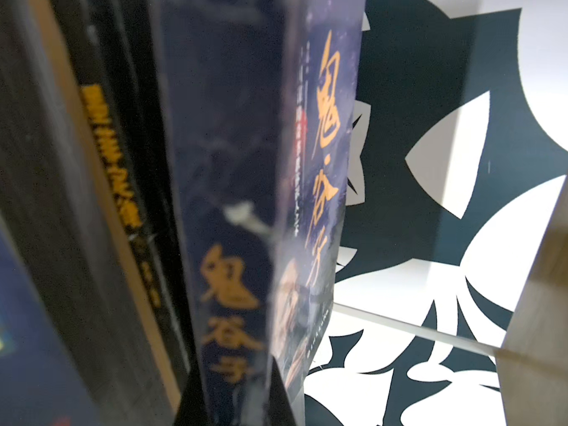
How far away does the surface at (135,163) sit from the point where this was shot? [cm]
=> 7.2cm.
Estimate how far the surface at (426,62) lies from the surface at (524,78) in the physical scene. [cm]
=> 7.5cm.
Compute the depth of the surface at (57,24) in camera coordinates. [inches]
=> 2.2in.
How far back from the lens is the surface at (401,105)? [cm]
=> 29.6cm.
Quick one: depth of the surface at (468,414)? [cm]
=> 43.8cm.
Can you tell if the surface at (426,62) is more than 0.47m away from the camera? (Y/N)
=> N.
